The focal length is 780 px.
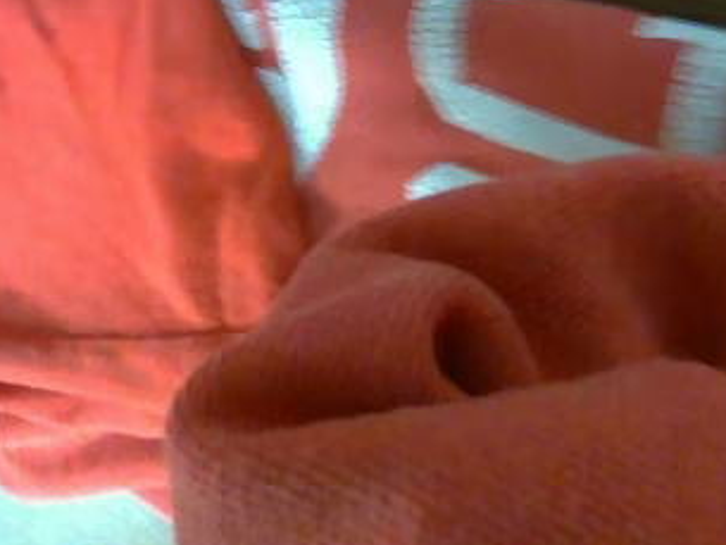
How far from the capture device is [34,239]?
0.18 meters

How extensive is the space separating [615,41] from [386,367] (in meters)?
0.07

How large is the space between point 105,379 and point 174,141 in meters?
0.06

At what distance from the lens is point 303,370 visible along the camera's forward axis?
0.231ft

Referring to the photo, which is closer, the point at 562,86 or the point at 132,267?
the point at 562,86

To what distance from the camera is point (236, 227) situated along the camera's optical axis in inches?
6.09

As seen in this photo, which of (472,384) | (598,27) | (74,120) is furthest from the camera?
(74,120)

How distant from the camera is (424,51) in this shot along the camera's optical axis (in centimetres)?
12.6

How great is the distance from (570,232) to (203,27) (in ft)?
0.29

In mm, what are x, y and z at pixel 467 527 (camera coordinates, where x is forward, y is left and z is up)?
(53, -7, -18)

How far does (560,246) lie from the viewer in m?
0.09

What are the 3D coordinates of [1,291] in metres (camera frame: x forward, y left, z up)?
(0.190, 0.089, -0.005)

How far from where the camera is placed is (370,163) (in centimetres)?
13.8

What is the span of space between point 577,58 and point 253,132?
0.06 m

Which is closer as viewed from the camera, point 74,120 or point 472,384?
point 472,384

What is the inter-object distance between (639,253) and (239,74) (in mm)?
86

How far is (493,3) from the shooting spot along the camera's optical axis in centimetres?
12.2

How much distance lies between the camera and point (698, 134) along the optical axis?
0.355 ft

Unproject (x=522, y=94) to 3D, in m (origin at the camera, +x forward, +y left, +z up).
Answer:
(0.120, -0.025, 0.027)

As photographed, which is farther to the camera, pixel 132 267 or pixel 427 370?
pixel 132 267

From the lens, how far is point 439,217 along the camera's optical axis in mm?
89

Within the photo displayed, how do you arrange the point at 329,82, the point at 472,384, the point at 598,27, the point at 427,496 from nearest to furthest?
the point at 427,496 → the point at 472,384 → the point at 598,27 → the point at 329,82

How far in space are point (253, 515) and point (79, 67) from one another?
0.407 feet
